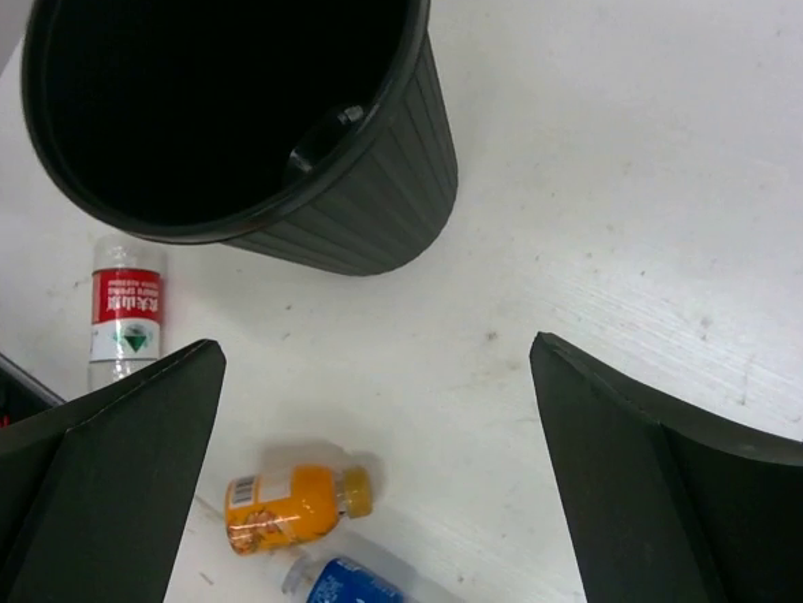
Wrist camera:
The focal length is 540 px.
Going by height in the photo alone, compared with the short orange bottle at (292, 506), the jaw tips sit higher.
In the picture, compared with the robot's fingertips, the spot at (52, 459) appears lower.
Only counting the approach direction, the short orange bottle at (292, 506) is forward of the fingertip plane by 57 millimetres.
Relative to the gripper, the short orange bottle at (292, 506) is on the left.
